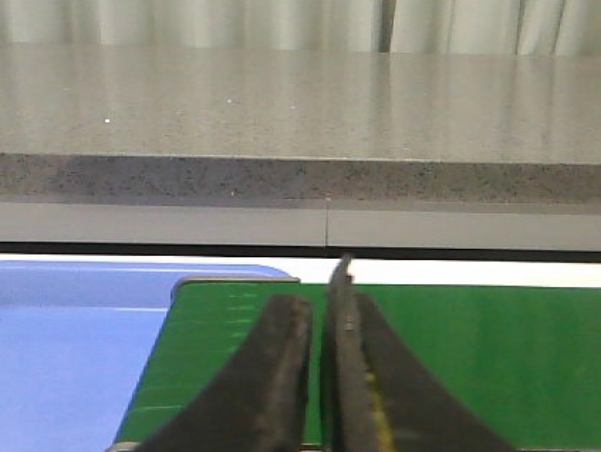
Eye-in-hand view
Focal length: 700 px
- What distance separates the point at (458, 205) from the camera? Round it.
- Its depth is about 60 centimetres.
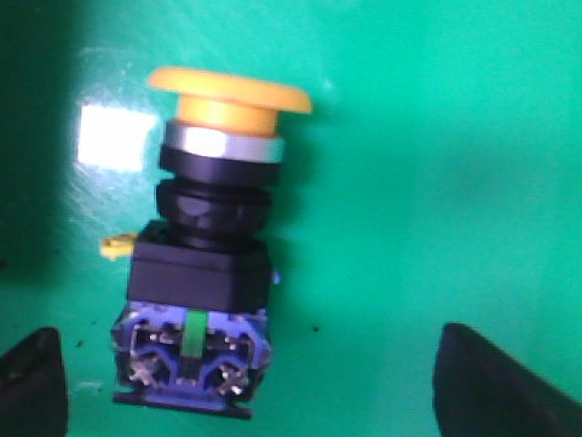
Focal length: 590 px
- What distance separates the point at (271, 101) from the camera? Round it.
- Its depth is about 14 centimetres.
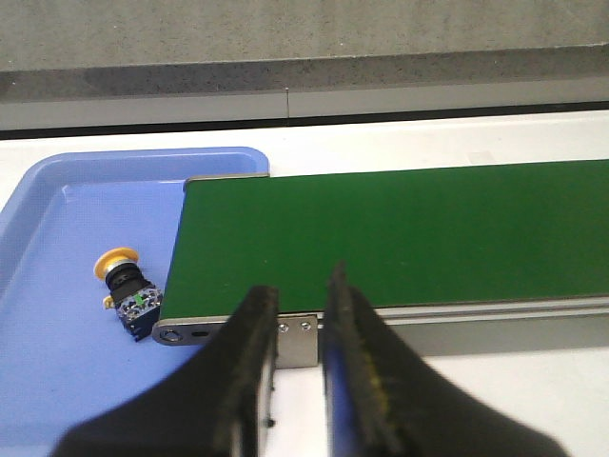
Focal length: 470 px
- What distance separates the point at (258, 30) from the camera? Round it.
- Its depth is about 59 centimetres.
